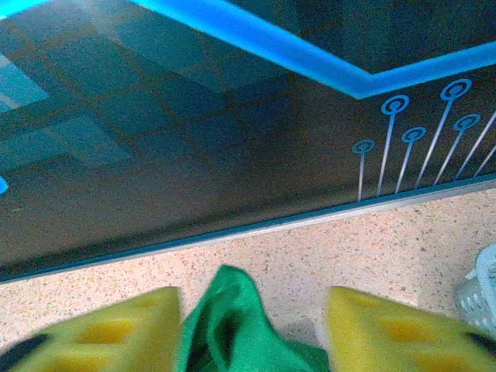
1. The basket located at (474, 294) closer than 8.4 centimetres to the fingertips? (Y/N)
N
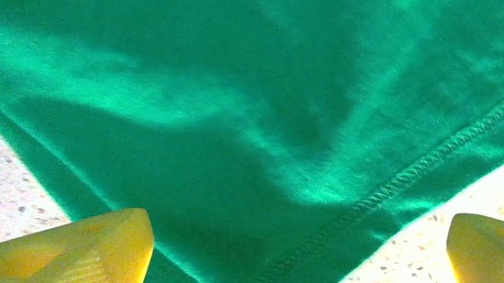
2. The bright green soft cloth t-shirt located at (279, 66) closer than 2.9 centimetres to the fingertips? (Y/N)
N
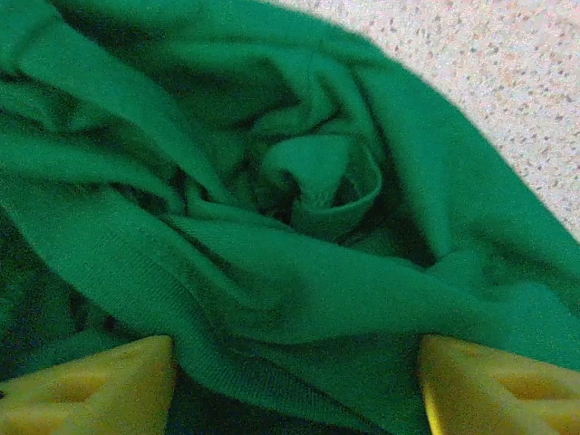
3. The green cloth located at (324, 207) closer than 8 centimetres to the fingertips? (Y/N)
Y
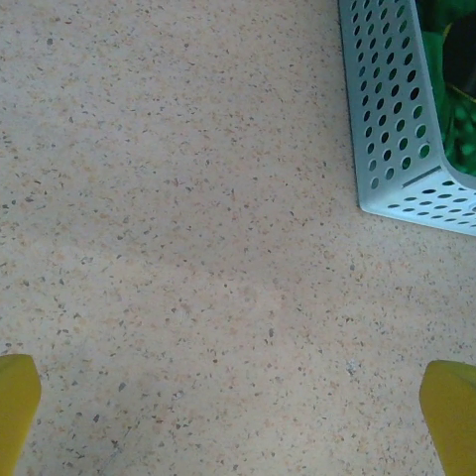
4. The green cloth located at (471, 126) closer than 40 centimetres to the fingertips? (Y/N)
Y
